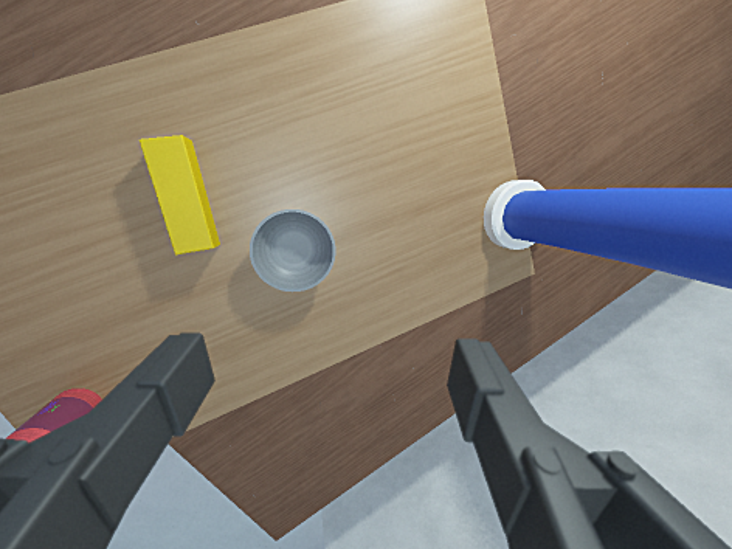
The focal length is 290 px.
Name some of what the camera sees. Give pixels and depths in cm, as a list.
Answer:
- block [180, 193]: 27.5 cm
- bowl [292, 250]: 33.8 cm

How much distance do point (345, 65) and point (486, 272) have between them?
30.8cm

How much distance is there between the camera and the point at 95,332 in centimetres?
31.4

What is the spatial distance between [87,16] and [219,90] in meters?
0.114

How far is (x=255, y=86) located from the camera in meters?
0.293

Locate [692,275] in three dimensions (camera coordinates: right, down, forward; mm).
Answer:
(219, 0, 199)

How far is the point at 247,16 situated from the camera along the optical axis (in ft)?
0.912

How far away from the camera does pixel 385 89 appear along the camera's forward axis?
1.059 ft

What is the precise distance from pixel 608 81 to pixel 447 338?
0.406 metres

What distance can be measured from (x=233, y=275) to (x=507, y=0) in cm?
44.5

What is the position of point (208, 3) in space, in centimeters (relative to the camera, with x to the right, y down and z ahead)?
(-14.8, -25.4, 26.9)

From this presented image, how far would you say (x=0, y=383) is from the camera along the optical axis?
0.305 metres

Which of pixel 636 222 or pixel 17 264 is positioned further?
pixel 17 264

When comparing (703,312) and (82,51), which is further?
(703,312)

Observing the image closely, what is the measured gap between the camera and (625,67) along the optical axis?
1.267ft

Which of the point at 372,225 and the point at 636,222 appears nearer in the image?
the point at 636,222

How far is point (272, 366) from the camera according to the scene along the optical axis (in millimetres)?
370

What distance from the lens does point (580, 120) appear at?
1.277 ft
